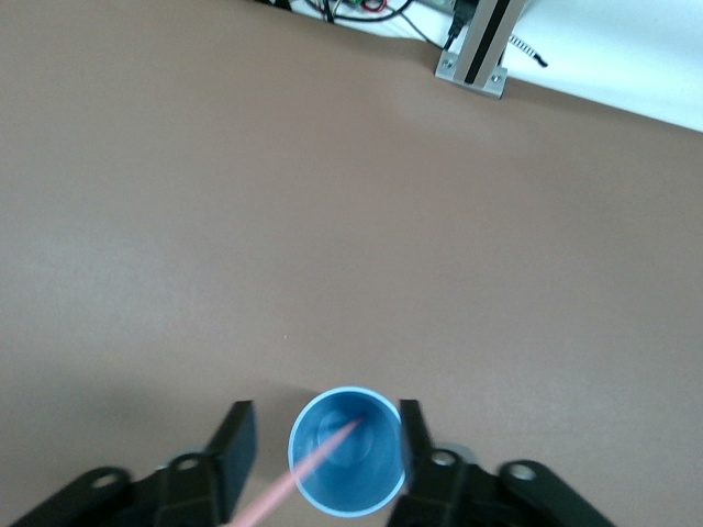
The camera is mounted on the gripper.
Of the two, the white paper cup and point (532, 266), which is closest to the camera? Not found
